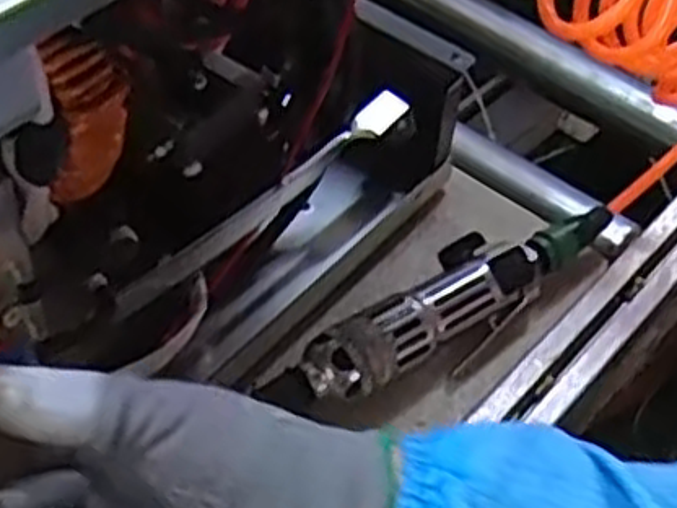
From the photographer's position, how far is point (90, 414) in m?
0.33

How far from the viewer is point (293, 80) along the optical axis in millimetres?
674

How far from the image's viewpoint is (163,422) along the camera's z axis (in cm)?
33.0

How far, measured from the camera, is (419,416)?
551 mm

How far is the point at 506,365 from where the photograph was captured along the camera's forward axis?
1.897ft

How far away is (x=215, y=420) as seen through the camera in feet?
1.10

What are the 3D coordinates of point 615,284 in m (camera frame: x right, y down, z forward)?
(0.173, 0.019, 0.618)

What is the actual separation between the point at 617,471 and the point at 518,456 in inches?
1.50

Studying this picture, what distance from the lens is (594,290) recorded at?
0.61m

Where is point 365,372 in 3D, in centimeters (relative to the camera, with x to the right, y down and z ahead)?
(1.4, 6.2, 53.4)

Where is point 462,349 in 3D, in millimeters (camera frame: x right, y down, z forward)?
(71, 54, 574)

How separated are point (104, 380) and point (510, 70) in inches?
22.29

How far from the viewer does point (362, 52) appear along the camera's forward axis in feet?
2.09

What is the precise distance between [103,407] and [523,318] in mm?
323

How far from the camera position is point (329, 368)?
533 millimetres

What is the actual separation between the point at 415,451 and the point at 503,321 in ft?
0.82

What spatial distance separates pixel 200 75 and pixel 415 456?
242 millimetres
